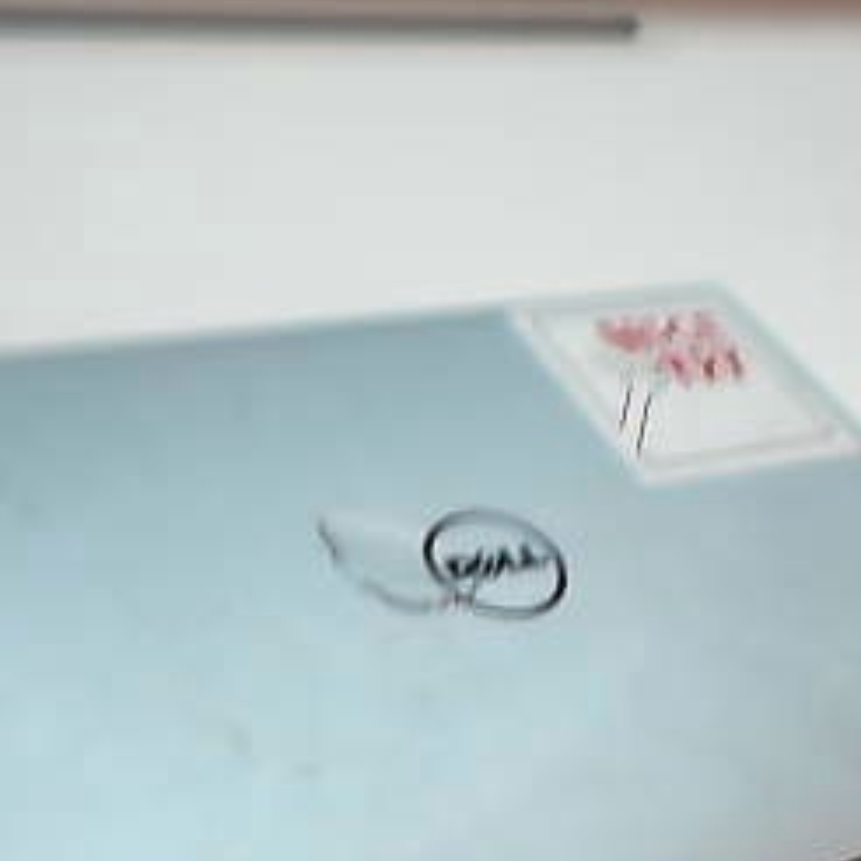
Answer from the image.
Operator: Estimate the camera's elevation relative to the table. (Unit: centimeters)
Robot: 29.2 cm
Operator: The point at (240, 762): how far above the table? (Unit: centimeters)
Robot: 1.9 cm
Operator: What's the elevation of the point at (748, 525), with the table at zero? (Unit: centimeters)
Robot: 1.8 cm
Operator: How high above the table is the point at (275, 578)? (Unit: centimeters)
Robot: 1.9 cm
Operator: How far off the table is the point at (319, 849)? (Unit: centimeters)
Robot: 1.9 cm
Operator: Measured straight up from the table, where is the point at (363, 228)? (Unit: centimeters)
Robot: 0.0 cm
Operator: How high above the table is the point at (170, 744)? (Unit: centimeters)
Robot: 1.9 cm
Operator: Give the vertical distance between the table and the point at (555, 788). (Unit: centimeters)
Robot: 1.9 cm
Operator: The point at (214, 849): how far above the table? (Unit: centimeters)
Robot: 1.9 cm
